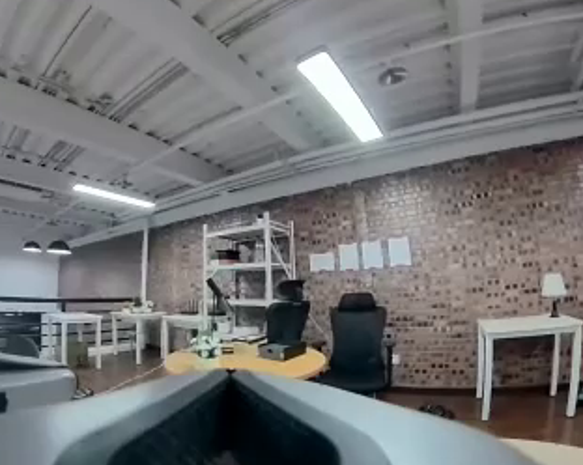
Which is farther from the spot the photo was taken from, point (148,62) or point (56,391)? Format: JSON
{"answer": "point (148,62)"}
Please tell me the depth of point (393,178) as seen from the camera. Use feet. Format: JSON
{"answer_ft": 10.1}
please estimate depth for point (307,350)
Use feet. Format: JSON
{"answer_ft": 6.0}
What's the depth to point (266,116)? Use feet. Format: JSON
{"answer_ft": 7.9}
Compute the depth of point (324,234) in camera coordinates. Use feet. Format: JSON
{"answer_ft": 11.1}
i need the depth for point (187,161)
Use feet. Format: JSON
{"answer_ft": 11.3}
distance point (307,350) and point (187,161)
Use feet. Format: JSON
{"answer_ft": 9.1}
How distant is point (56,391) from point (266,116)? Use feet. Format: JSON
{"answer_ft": 8.3}
